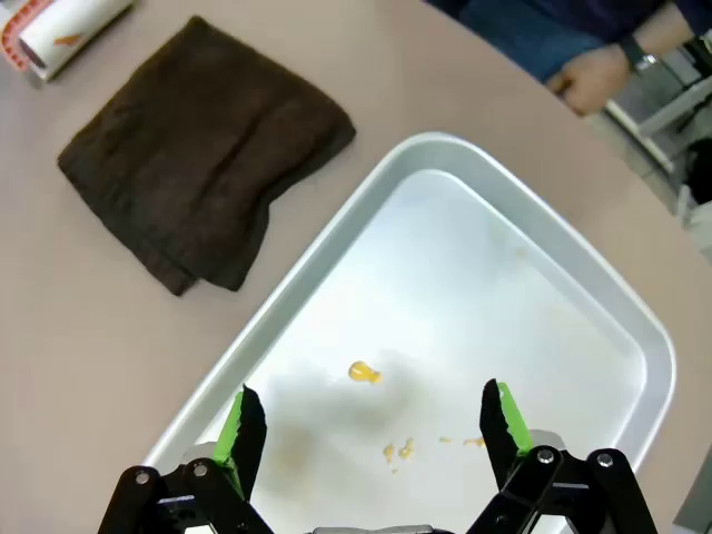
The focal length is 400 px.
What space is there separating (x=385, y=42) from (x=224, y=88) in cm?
13.7

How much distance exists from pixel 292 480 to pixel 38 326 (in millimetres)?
207

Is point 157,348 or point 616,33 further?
point 616,33

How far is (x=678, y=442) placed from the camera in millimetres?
275

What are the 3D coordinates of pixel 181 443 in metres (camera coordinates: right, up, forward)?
(-0.103, -0.100, 0.210)

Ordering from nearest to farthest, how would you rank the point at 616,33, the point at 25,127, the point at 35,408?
1. the point at 35,408
2. the point at 25,127
3. the point at 616,33

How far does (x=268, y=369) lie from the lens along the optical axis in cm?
23.8

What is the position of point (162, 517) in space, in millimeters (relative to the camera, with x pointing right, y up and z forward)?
(-48, -61, 81)

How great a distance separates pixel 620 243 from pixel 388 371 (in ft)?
0.748

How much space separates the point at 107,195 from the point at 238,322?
0.123 meters

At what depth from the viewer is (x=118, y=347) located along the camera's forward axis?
0.233 metres

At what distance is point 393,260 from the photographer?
26.2 cm

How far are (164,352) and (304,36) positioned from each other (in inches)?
10.25

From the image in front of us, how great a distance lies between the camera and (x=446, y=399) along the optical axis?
0.829 feet

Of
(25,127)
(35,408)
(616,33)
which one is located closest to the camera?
(35,408)

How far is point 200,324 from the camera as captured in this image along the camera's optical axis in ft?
0.801

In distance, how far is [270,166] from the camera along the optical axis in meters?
0.251

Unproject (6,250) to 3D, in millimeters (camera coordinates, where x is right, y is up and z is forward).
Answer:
(-269, 18, 229)

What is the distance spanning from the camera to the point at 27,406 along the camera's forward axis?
214 millimetres

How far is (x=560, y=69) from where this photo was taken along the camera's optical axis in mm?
401

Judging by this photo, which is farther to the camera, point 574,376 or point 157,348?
point 574,376

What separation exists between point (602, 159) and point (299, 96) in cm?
26.6

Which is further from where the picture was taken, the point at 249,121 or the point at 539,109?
the point at 539,109
